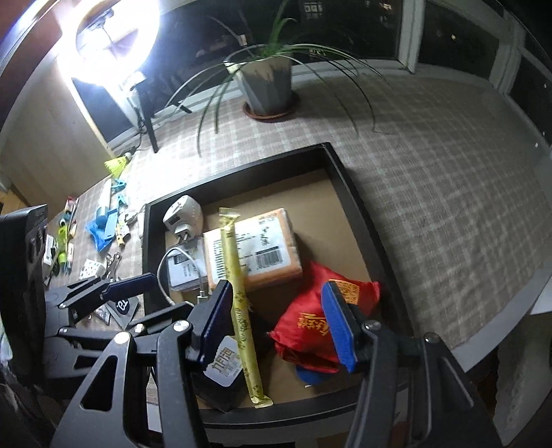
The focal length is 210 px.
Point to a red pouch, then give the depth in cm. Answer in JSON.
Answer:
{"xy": [310, 327], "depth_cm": 19.5}

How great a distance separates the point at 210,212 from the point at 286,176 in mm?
138

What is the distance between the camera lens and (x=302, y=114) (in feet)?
1.328

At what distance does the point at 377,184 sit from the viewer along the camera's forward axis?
30.8 centimetres

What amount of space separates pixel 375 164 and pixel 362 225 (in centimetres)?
15.0

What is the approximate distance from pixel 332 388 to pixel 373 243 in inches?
7.35

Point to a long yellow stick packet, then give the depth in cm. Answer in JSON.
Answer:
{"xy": [241, 303], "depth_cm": 21.9}

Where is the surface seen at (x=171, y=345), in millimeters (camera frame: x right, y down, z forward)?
(-38, 43, 62)

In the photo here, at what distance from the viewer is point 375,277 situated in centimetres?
23.3

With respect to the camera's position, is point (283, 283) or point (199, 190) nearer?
point (283, 283)

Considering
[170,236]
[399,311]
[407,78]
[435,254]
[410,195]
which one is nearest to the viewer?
[399,311]

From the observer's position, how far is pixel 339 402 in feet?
0.591

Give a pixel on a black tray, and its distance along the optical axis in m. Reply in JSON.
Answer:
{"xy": [348, 193], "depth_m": 0.258}

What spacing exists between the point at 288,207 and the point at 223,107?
36.1 centimetres

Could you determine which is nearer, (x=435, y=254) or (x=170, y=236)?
(x=435, y=254)

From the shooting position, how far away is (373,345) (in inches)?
2.51

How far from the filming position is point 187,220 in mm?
282

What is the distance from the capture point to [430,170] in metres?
0.300

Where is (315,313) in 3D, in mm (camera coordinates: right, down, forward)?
(40, 86, 201)

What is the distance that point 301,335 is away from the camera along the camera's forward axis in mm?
194

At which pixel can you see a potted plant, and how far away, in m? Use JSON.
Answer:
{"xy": [265, 86], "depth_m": 0.338}

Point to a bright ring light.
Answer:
[107,38]

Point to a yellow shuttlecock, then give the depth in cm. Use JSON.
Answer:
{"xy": [115, 165], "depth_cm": 42.9}
